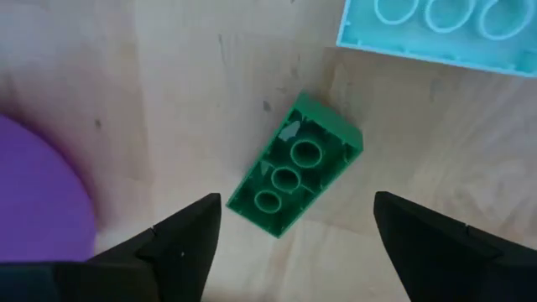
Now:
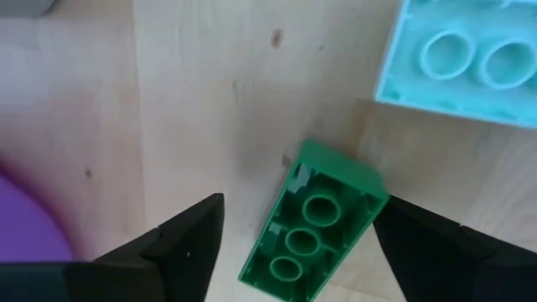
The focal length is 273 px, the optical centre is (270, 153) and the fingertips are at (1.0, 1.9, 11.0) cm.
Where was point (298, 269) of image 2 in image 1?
[278, 203]
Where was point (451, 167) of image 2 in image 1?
[410, 109]
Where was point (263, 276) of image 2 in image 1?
[247, 206]
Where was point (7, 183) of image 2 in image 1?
[22, 129]
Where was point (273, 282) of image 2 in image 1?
[256, 212]
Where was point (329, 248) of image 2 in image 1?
[306, 188]
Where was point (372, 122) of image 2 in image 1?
[340, 69]
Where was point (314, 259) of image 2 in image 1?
[293, 195]
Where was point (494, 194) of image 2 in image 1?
[447, 134]
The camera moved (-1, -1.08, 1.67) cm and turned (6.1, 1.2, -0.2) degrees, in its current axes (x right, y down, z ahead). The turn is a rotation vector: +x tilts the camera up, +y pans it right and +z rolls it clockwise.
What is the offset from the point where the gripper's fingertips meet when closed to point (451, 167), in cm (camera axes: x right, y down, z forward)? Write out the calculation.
In image 1: (410, 109)
Lens distortion: small
Without the rotation = (410, 109) rotated by (-6.1, -1.2, 0.2) degrees = (401, 139)
Shift in x = 401 - 451 = -50 px
Pixels from centre = 401 - 270 = 131 px
Depth = (focal length × move right - pixels from centre × move ahead) / shift = (273 × (-1) - 131 × 1.67) / (-50) = (-273 - 218.77) / (-50) = -491.77 / (-50) = 9.8 cm
Right of the camera = (x - centre x) × depth / focal length = (451 - 270) × 9.8 / 273 = 6.5 cm
Down from the camera = (y - centre y) × depth / focal length = (167 - 153) × 9.8 / 273 = 0.5 cm
Offset = (right, down, depth) - fingertips = (6.5, 0.5, 9.8) - (1.0, 1.9, 11.0) = (5.5, -1.4, -1.2) cm
Between the fingers? no
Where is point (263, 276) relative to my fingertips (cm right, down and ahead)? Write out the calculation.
In image 1: (247, 206)
Lens distortion: small
Without the rotation = (247, 206) rotated by (-6.1, -1.2, 0.2) degrees = (240, 237)
Shift in y = 237 - 276 = -39 px
Pixels from centre = 237 - 153 = 84 px
Depth = (focal length × move down - pixels from centre × move ahead) / shift = (273 × (-1.08) - 84 × 1.67) / (-39) = (-294.84 - 140.28) / (-39) = -435.12 / (-39) = 11.2 cm
Right of the camera = (x - centre x) × depth / focal length = (263 - 270) × 11.2 / 273 = -0.3 cm
Down from the camera = (y - centre y) × depth / focal length = (276 - 153) × 11.2 / 273 = 5.0 cm
Offset = (right, down, depth) - fingertips = (-0.3, 5.0, 11.2) - (1.0, 1.9, 11.0) = (-1.3, 3.1, 0.2) cm
Between the fingers? no
